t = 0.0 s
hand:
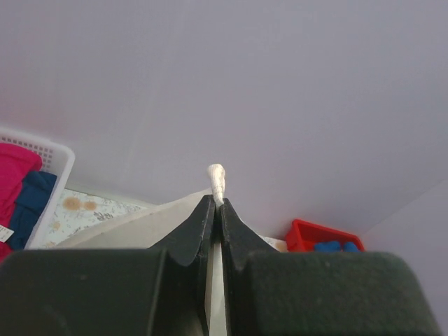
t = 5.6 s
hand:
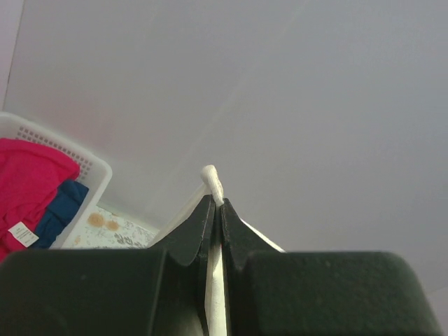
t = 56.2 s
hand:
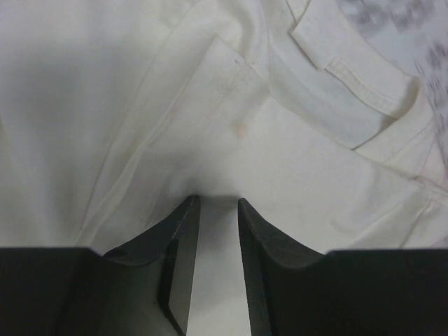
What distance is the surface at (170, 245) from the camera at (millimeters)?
Approx. 81 mm
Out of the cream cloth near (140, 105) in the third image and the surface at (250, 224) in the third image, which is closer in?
The surface at (250, 224) in the third image
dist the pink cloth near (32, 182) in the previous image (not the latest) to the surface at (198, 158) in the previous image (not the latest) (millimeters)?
Approx. 329 mm
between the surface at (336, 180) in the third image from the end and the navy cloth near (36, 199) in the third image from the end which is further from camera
The surface at (336, 180) in the third image from the end
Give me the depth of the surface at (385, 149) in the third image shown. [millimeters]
Approx. 187 mm
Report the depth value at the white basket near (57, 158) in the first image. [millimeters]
Approx. 625 mm
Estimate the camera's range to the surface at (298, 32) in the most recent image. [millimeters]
Approx. 151 mm
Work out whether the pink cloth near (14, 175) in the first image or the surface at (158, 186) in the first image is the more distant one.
The surface at (158, 186) in the first image
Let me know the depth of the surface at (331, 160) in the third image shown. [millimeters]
Approx. 177 mm
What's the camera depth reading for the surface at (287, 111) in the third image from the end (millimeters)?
Approx. 608 mm
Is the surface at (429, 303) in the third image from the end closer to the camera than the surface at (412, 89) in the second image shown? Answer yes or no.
No
